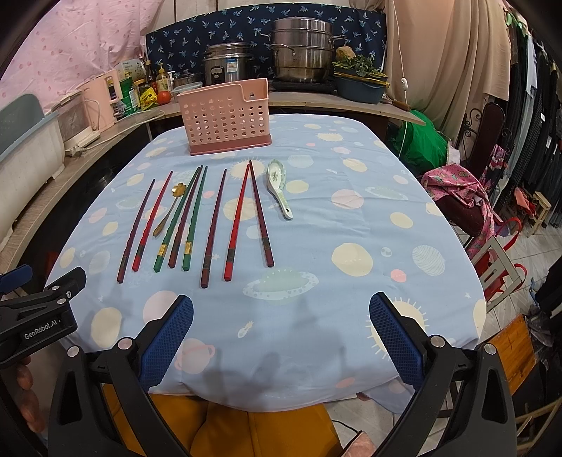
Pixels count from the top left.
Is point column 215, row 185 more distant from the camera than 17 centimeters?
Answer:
Yes
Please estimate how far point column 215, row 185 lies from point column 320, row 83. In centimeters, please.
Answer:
77.5
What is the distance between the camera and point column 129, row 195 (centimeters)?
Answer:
34.4
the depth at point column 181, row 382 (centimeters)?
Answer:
14.7
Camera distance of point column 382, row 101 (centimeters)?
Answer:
81.7
